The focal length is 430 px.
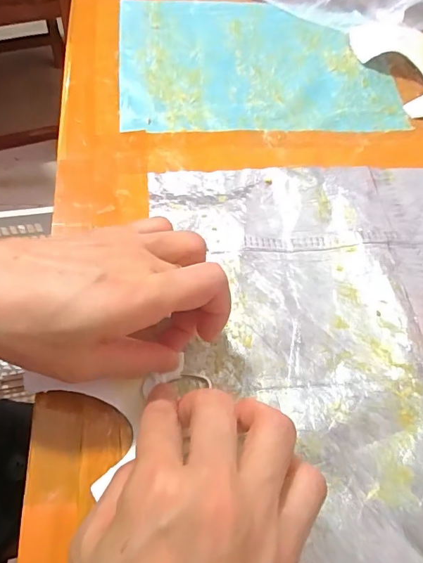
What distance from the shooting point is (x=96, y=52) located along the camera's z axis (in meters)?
0.376

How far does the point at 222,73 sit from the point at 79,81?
0.121 meters

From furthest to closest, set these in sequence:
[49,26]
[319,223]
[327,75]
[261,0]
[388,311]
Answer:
[49,26], [261,0], [327,75], [319,223], [388,311]

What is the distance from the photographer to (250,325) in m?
0.267

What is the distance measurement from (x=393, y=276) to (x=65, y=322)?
0.213 meters

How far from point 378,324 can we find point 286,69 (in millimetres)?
244

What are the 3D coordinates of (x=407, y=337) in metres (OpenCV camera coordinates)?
(0.120, 0.035, 0.270)

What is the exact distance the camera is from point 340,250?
0.993ft

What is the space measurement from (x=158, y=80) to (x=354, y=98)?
16.7 centimetres

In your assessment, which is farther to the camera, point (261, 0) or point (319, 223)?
point (261, 0)

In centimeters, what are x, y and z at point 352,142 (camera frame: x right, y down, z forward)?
(11.1, -11.0, 35.2)

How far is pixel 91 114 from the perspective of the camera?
34.4 centimetres

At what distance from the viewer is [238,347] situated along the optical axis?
0.856 feet

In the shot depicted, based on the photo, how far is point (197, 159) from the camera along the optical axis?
32.6 cm

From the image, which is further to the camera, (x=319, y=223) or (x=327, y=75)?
(x=327, y=75)

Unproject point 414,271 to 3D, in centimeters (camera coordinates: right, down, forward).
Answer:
(13.7, -0.6, 29.9)

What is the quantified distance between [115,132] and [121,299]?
0.635 feet

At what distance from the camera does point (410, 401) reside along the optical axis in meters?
0.251

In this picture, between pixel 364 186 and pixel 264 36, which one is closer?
pixel 364 186

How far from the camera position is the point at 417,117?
377 millimetres

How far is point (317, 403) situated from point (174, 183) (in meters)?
0.179

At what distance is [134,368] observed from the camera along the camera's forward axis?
0.729 ft

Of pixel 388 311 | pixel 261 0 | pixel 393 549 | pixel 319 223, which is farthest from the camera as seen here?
pixel 261 0
